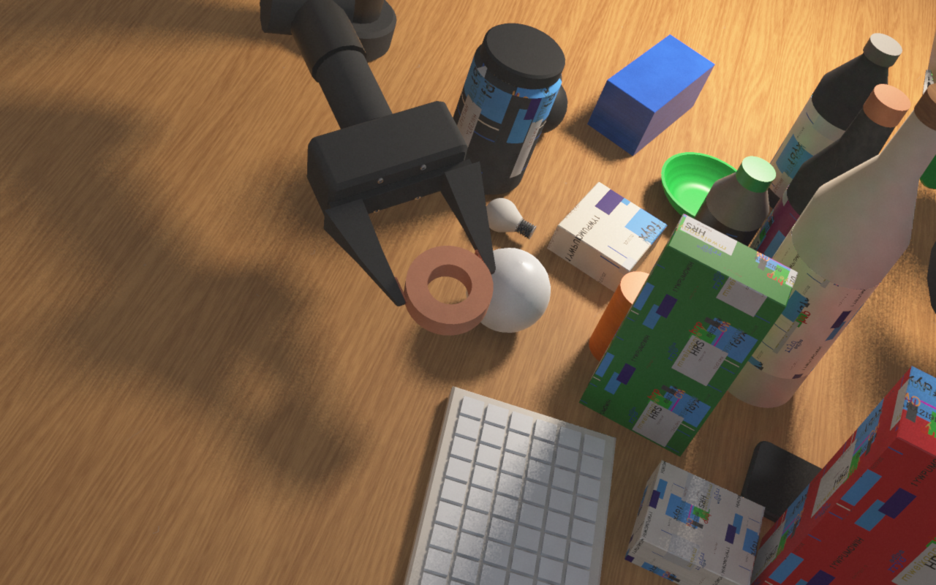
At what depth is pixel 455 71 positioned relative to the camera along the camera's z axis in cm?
118.8

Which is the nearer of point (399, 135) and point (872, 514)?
point (872, 514)

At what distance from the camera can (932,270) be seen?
0.93 m

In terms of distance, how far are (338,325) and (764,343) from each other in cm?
33.1

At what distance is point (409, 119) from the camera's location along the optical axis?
90.9cm

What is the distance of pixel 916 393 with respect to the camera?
0.74 meters

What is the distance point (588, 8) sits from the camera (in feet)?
4.34

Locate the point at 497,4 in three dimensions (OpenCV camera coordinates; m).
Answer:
(0.031, -0.301, 1.282)

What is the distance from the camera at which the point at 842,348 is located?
3.532 feet

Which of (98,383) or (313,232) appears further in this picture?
(313,232)

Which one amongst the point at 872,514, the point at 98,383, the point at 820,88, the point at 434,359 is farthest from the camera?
the point at 820,88

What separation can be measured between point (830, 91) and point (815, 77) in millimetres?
277

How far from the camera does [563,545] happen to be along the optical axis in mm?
843

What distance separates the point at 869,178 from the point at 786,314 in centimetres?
12.7

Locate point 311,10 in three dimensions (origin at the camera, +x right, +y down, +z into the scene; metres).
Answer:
(-0.122, -0.218, 0.950)

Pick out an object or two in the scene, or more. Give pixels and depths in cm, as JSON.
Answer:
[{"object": "box", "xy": [606, 236], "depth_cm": 104.4}, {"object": "block", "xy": [650, 94], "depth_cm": 115.1}]

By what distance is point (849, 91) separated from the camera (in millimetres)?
1081

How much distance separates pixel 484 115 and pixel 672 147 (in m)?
0.26
